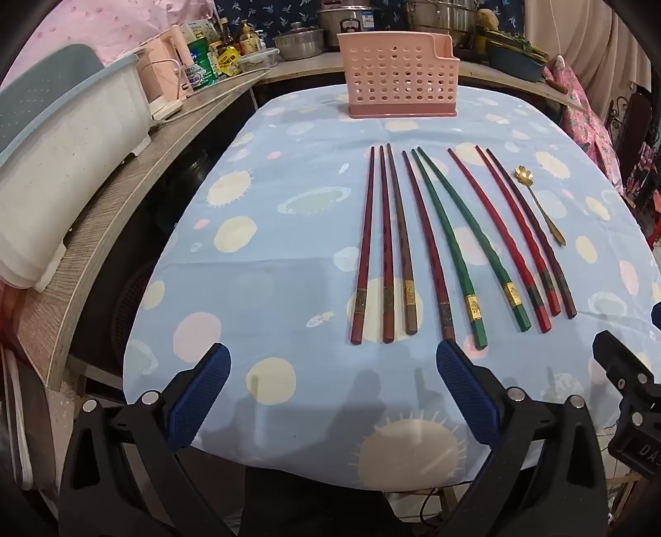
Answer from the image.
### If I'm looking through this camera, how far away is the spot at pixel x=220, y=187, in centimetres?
That's 29.7 cm.

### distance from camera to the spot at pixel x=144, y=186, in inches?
About 9.6 in from the camera.

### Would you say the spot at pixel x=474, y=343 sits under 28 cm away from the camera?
yep

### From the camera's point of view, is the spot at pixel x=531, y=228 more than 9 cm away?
yep

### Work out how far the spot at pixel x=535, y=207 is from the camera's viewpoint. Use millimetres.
Looks like 203 mm.

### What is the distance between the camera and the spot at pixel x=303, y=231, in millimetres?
It's roughly 227 mm from the lens.

